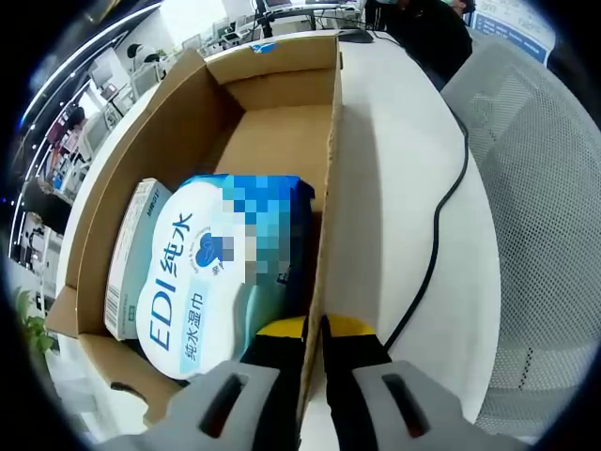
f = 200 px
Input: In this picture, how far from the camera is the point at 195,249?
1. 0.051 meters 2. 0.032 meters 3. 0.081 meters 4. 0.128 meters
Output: 3.
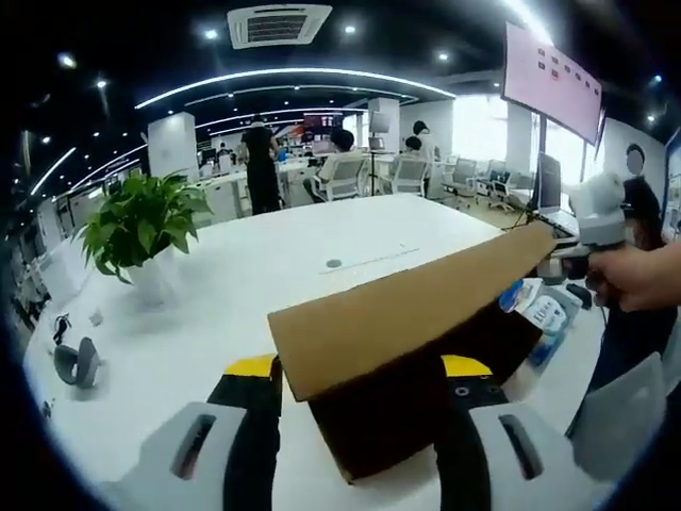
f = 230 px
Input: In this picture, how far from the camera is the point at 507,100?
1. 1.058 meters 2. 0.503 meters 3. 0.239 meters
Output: 2.
